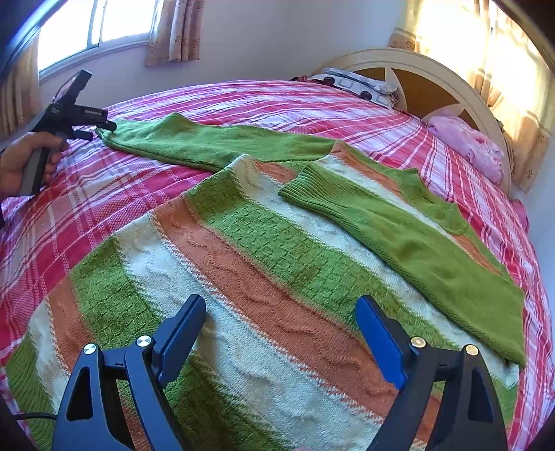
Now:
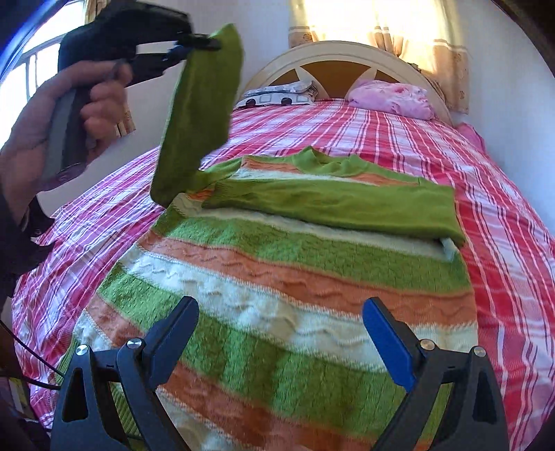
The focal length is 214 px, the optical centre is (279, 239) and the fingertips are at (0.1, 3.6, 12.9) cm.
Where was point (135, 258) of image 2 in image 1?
[142, 243]
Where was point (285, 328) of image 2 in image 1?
out of view
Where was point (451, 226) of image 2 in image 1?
[521, 349]
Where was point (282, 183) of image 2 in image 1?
[393, 210]
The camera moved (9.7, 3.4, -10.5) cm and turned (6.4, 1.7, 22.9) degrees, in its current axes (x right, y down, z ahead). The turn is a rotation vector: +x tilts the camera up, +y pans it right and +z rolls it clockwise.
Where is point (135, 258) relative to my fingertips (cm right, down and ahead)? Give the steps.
Same point in image 1: (142, 243)
Lens distortion: large, but it mostly cancels out here
With the camera's turn undone = (142, 243) rotated by (-6.4, -1.7, -22.9) degrees = (148, 324)
Parallax in y = 324 - 258 = 66 px
Pixels from centre = 324 - 239 = 85 px
Depth = (focal length * move down - pixels from centre * move ahead) / parallax = (214 * 3.4 - 85 * (-10.5)) / 66 = (727.6 - (-892.5)) / 66 = 1620.1 / 66 = 24.5 cm
Right of the camera ≈ -19.9 cm
Down from the camera ≈ 2.7 cm
Offset = (right, down, depth) - fingertips = (-19.9, 2.7, 24.5) - (0.1, 3.6, 12.9) = (-20.0, -0.9, 11.6) cm
Between the fingers? no
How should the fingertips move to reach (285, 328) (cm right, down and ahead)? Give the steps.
Same point in image 1: out of view, so can't triangulate
Estimated depth ≈ 14.4 cm
Right of the camera ≈ 0.4 cm
Down from the camera ≈ 6.4 cm
Offset = (right, down, depth) - fingertips = (0.4, 6.4, 14.4) - (0.1, 3.6, 12.9) = (0.3, 2.8, 1.5) cm
Between the fingers? no
